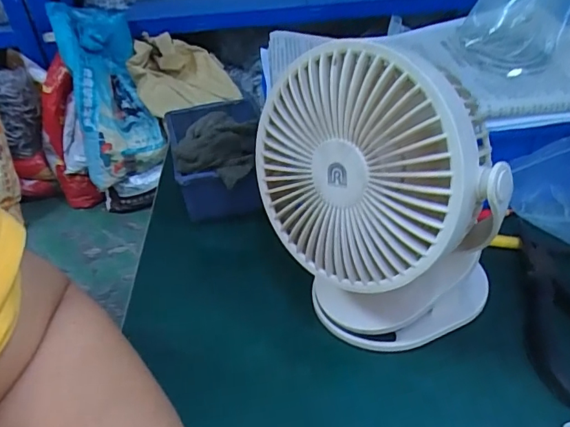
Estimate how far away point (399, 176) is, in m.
0.245
